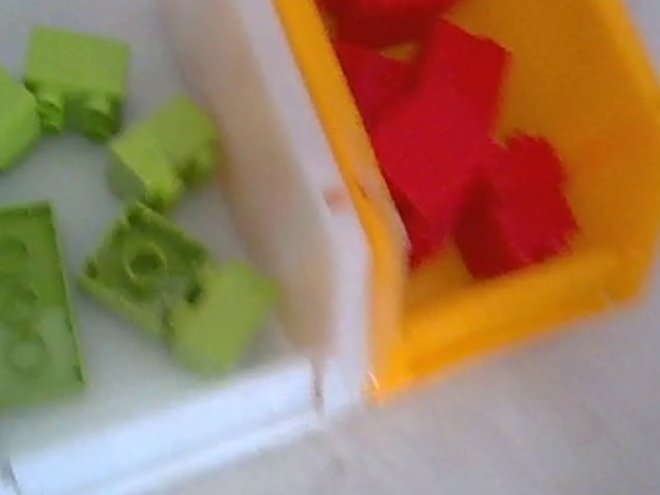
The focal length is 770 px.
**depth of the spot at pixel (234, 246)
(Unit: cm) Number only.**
28.1

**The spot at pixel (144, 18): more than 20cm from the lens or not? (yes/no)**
Yes

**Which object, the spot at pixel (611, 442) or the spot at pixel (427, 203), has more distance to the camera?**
spot at pixel (611, 442)

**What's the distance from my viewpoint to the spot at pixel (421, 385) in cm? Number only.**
28.9

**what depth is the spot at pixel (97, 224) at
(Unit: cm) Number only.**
26.9

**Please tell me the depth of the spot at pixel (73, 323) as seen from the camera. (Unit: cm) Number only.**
24.3

